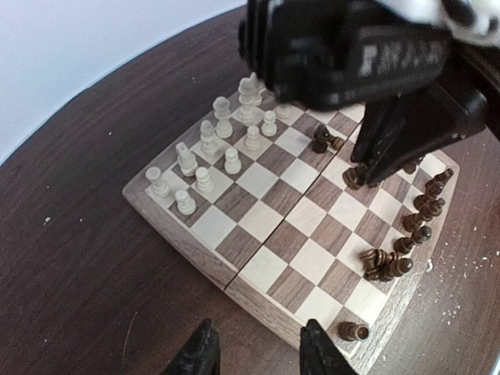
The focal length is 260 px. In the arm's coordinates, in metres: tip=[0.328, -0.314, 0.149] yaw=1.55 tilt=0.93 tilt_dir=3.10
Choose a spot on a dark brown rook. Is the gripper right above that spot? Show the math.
Dark brown rook: at (431, 193)
Spot straight below the gripper: (255, 330)
Gap right in the image ~ 0.170 m
Gap up in the image ~ 0.110 m
Image right, in the arm's axes = (cos(yaw), sin(yaw)) = (cos(1.55), sin(1.55)) = (0.021, 1.000)
Image up, in the arm's axes = (-sin(yaw), cos(yaw)) = (-1.000, 0.021)
Move = gap right * image right + gap up * image up = 0.170 * (0.021, 1.000) + 0.110 * (-1.000, 0.021) = (-0.106, 0.172) m
New position = tip + move = (0.328, -0.314) + (-0.106, 0.172) = (0.222, -0.142) m
Length of the move = sqrt((-0.106)**2 + 0.172**2) = 0.202 m
Lined up (within 0.02 m)? 0.202 >= 0.02, so no
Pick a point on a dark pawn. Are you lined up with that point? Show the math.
Dark pawn: at (420, 236)
Spot straight below the gripper: (255, 330)
Gap right in the image ~ 0.134 m
Gap up in the image ~ 0.063 m
Image right, in the arm's axes = (cos(yaw), sin(yaw)) = (cos(1.55), sin(1.55)) = (0.021, 1.000)
Image up, in the arm's axes = (-sin(yaw), cos(yaw)) = (-1.000, 0.021)
Move = gap right * image right + gap up * image up = 0.134 * (0.021, 1.000) + 0.063 * (-1.000, 0.021) = (-0.060, 0.135) m
New position = tip + move = (0.328, -0.314) + (-0.060, 0.135) = (0.268, -0.179) m
Length of the move = sqrt((-0.060)**2 + 0.135**2) = 0.148 m
Lined up (within 0.02 m)? 0.148 >= 0.02, so no
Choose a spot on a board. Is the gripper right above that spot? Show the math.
Board: at (278, 236)
Spot straight below the gripper: (255, 330)
Gap right in the image ~ 0.019 m
Gap up in the image ~ 0.080 m
Image right, in the arm's axes = (cos(yaw), sin(yaw)) = (cos(1.55), sin(1.55)) = (0.021, 1.000)
Image up, in the arm's axes = (-sin(yaw), cos(yaw)) = (-1.000, 0.021)
Move = gap right * image right + gap up * image up = 0.019 * (0.021, 1.000) + 0.080 * (-1.000, 0.021) = (-0.080, 0.021) m
New position = tip + move = (0.328, -0.314) + (-0.080, 0.021) = (0.248, -0.293) m
Length of the move = sqrt((-0.080)**2 + 0.021**2) = 0.083 m
Lined up (within 0.02 m)? 0.083 >= 0.02, so no
